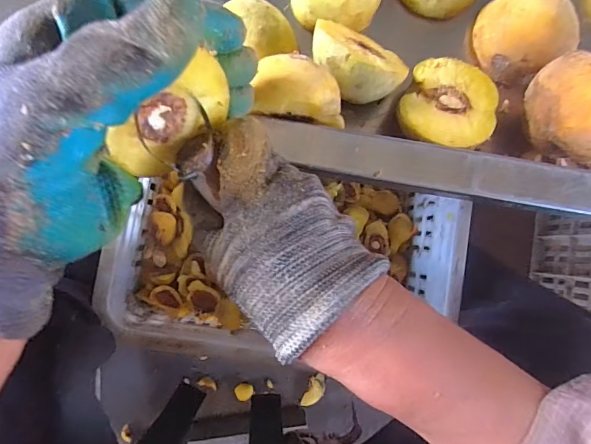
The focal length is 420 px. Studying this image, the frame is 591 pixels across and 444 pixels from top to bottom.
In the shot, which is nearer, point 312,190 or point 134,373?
point 312,190

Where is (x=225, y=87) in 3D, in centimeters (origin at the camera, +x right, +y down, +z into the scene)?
(-3.2, -6.1, 19.1)

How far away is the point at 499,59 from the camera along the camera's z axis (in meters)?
0.285

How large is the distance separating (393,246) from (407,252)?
0.024m

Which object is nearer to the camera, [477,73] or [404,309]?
[404,309]

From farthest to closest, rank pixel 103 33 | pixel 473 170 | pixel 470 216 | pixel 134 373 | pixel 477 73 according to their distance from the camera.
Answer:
pixel 134 373 → pixel 470 216 → pixel 477 73 → pixel 473 170 → pixel 103 33

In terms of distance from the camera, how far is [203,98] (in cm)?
18.7

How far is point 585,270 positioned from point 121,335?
61.0 centimetres

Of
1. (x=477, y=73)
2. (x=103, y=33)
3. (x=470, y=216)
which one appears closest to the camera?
(x=103, y=33)

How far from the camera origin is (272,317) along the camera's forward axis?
0.185 m

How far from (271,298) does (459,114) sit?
171 mm

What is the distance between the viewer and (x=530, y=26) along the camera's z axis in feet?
0.870

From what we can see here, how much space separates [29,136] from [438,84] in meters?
0.228

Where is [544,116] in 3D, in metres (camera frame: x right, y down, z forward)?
(0.155, -0.065, 0.255)

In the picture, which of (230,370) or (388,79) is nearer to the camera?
(388,79)

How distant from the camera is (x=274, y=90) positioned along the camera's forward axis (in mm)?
221

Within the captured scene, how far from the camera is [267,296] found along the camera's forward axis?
183mm

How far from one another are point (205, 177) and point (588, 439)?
20.4 cm

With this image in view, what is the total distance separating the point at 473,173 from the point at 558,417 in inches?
5.13

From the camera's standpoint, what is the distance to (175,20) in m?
0.131

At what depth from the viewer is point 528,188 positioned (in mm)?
246

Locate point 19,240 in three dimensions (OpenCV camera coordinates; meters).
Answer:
(-0.100, 0.007, 0.153)

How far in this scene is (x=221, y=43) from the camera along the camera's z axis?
18.2cm
